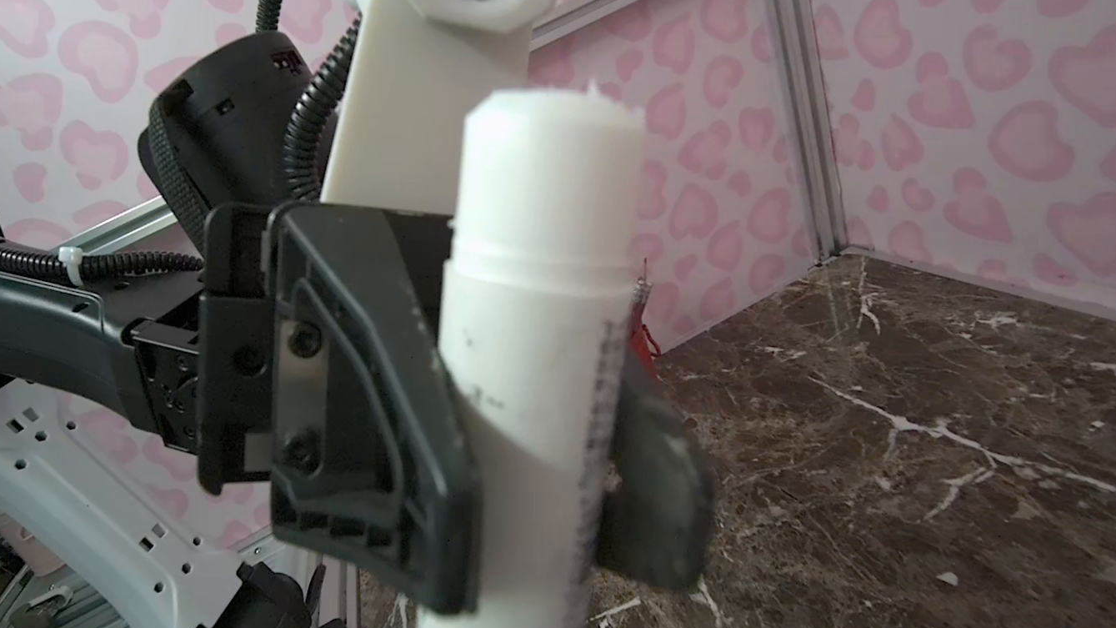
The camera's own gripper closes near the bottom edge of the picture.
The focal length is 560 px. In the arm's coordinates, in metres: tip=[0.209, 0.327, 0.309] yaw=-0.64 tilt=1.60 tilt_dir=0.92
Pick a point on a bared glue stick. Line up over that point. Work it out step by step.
Bared glue stick: at (532, 362)
Where the gripper would land: (477, 620)
Offset right in the image: about 0.026 m
Offset up in the image: about -0.008 m (measured parallel to the ground, though from here the point appears above the landing spot)
Image right, in the arm's axes = (cos(yaw), sin(yaw)) = (cos(-0.64), sin(-0.64)) = (0.802, -0.597)
Image up, in the arm's axes = (-sin(yaw), cos(yaw)) = (0.597, 0.802)
Move = offset right * image right + offset up * image up = 0.026 * (0.802, -0.597) + (-0.008) * (0.597, 0.802) = (0.016, -0.022) m
Target = tip + move = (0.209, 0.327) + (0.016, -0.022) = (0.225, 0.305) m
Length of the move = sqrt(0.016^2 + (-0.022)^2) = 0.027 m
Lined up before the move (within 0.02 m)? 0.027 >= 0.02, so no
